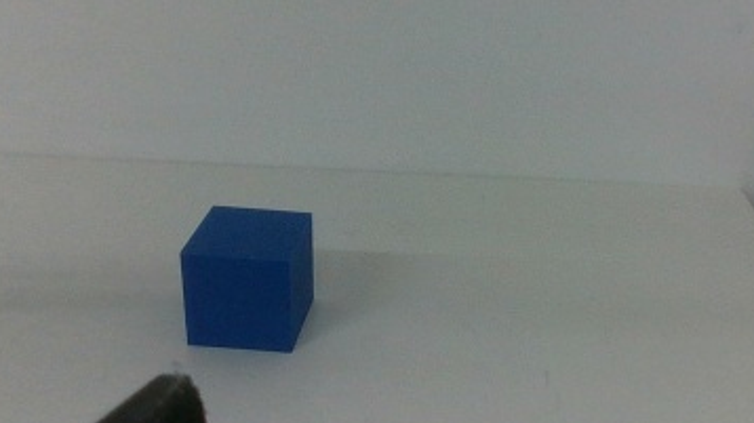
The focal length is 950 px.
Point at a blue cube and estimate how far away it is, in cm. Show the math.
Position in the image: (247, 278)
Edges: (242, 347), (251, 209)
Apparent span = √((251 − 242)² + (347 − 209)²) = 138 px
True span ≈ 6.9 cm
Depth = focal length × true span / apparent span = 950 × 6.9 / 138 = 47.5 cm
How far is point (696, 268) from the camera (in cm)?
55.1
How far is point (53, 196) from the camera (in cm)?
59.5
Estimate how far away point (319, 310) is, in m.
0.49
